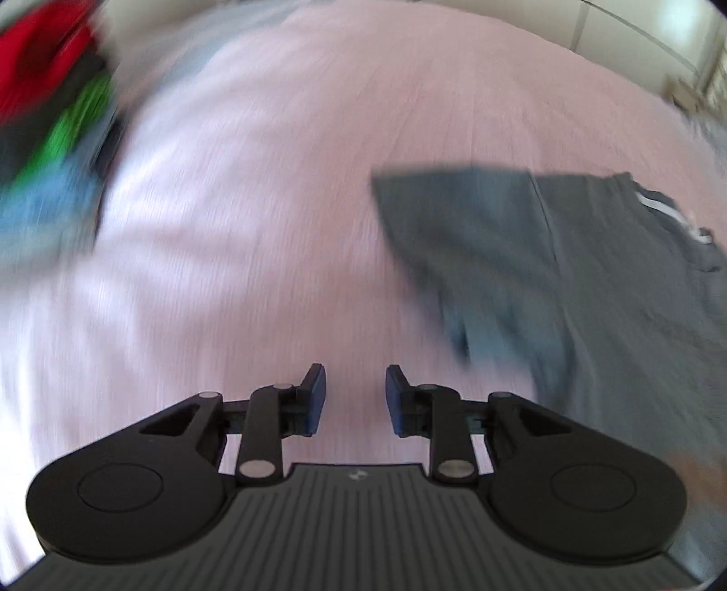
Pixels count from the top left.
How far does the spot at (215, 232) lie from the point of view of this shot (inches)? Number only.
8.9
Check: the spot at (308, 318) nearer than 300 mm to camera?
Yes.
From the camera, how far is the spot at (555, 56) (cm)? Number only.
52.7
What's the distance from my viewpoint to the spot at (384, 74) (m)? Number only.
0.372
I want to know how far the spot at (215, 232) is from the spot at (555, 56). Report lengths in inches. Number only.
31.1
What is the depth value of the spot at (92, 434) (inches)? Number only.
5.2
